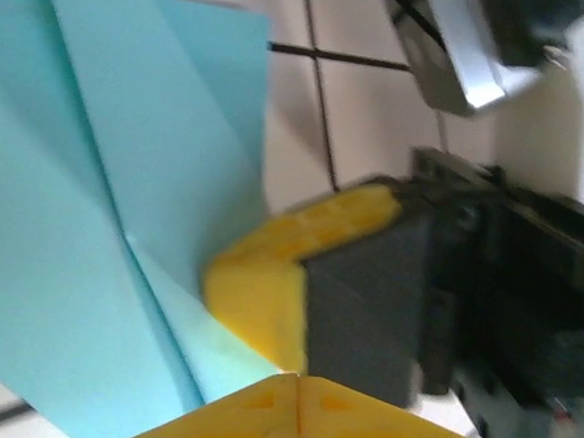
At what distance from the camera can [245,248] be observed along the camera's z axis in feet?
0.526

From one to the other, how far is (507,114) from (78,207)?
0.421ft

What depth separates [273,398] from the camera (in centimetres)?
8.1

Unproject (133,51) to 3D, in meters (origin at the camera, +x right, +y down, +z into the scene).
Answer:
(-0.047, -0.050, 0.152)

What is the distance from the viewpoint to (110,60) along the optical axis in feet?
0.481

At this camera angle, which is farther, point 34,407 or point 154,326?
point 154,326

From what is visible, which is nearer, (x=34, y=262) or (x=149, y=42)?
(x=34, y=262)

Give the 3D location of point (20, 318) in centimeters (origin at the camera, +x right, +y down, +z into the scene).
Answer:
(-6.7, 2.5, 12.6)

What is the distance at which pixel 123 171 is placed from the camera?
148mm

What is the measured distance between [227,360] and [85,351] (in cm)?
4.8

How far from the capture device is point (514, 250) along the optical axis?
0.460 feet

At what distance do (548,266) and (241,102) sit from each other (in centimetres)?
11.1

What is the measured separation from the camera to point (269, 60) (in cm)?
19.4

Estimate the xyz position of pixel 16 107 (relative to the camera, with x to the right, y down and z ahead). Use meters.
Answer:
(-0.070, -0.028, 0.128)

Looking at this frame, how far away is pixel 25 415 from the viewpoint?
12.5cm

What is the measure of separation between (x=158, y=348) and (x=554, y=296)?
0.109m

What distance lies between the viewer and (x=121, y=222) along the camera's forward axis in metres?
0.147

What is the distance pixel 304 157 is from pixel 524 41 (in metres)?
0.096

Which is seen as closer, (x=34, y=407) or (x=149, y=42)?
(x=34, y=407)

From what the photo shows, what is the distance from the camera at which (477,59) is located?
131 mm

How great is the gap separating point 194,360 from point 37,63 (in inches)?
3.78
